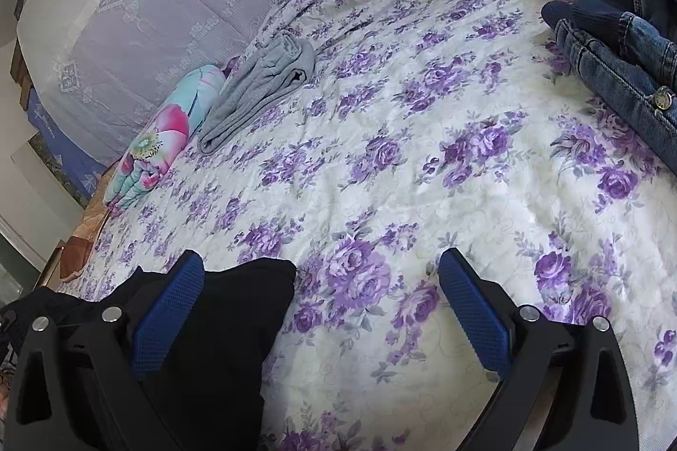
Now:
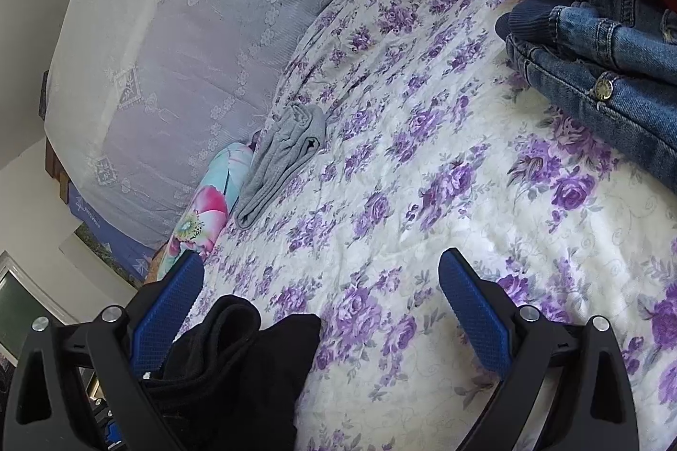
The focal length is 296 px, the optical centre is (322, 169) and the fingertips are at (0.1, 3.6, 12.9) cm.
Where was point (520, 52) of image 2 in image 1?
[577, 38]
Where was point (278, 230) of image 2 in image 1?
[248, 160]
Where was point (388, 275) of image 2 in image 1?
[398, 230]
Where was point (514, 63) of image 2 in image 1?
[563, 47]
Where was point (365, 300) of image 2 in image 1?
[367, 256]
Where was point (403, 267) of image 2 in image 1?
[419, 224]
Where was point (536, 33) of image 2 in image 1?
[600, 27]
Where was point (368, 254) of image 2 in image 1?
[369, 202]
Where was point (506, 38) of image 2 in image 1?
[558, 21]
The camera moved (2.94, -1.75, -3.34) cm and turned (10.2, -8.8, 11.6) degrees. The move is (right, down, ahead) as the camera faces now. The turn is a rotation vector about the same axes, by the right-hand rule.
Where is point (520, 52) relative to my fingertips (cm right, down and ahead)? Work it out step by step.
Match in image 1: (577, 38)
Lens distortion: too large to triangulate
Depth by eye ~ 13.3 cm
Right of the camera ~ 11.5 cm
Down from the camera ~ -6.8 cm
From the fingertips = (right, down, depth) - fingertips = (11.5, -6.8, 13.3) - (0.1, 3.6, 12.9) = (11.4, -10.4, 0.4) cm
Between the fingers? no
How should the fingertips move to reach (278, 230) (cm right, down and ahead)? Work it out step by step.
Match in image 1: (248, 160)
Lens distortion: small
With the camera's turn undone = (248, 160) rotated by (-10.2, 8.8, -11.6) degrees = (299, 223)
Disparity in x = 299 - 278 = 21 px
Pixels from centre = 299 - 322 = -23 px
Depth = (focal length * move right - pixels from centre * move ahead) / disparity = (296 * 2.94 - (-23) * (-3.34)) / 21 = (870.24 - 76.82) / 21 = 793.42 / 21 = 37.8 cm
Right of the camera ~ -5.8 cm
Down from the camera ~ 7.9 cm
From the fingertips = (right, down, depth) - fingertips = (-5.8, 7.9, 37.8) - (0.1, 3.6, 12.9) = (-5.9, 4.3, 24.9) cm
Between the fingers? no
